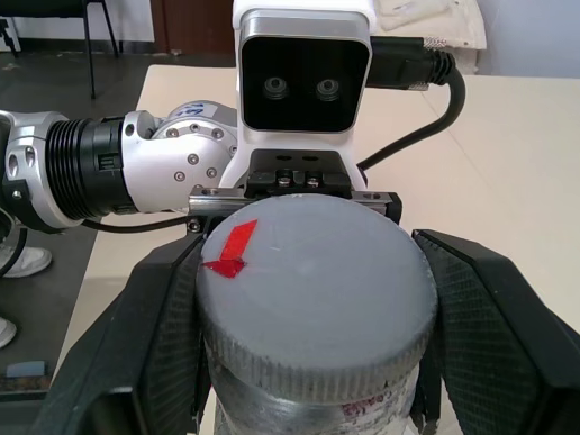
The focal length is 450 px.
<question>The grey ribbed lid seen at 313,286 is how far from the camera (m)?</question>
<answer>0.084 metres</answer>
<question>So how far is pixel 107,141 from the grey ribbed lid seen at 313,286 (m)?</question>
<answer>0.186 metres</answer>
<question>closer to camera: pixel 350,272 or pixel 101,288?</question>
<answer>Pixel 350,272</answer>
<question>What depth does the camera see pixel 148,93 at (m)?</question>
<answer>0.594 metres</answer>
